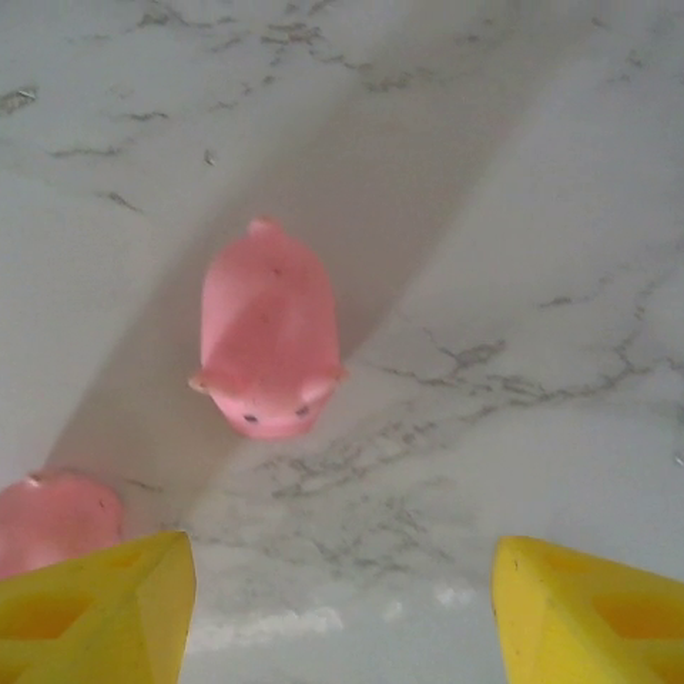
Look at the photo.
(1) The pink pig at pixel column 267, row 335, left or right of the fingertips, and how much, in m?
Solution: left: 0.016 m
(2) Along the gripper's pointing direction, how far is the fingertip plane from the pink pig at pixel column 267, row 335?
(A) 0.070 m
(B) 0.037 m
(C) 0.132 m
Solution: B
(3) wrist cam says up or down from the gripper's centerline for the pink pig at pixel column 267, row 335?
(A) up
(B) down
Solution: A
